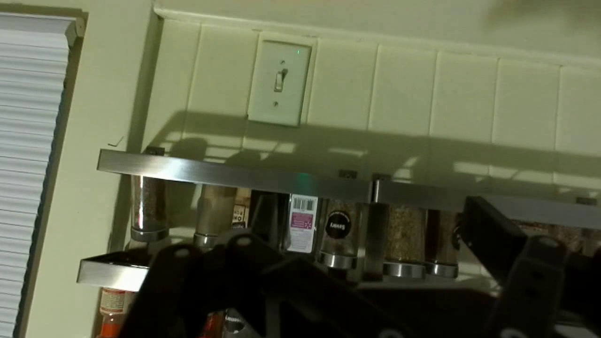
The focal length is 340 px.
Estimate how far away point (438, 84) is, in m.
0.461
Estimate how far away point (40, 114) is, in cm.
52.1
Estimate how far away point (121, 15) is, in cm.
46.6
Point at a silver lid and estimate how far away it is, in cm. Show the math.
Pixel: (397, 269)
Edges: (383, 268), (425, 271)
Apparent size = sqrt((425 - 383)^2 + (271 - 268)^2) = 42 px
True size ≈ 4.2 cm
Depth = focal length * true size / apparent size = 340 * 4.2 / 42 = 34.0 cm
